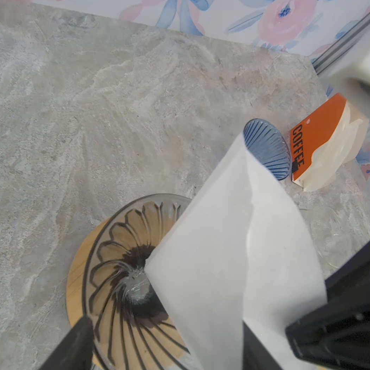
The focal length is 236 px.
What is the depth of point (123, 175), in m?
0.333
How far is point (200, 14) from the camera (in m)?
0.467
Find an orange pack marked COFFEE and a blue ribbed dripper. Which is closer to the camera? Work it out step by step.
Orange pack marked COFFEE: pixel (318, 144), depth ≈ 43.4 cm
Blue ribbed dripper: pixel (267, 148), depth ≈ 38.2 cm
Depths: 38.2 < 43.4
Closer to the camera: blue ribbed dripper
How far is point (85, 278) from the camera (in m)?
0.125
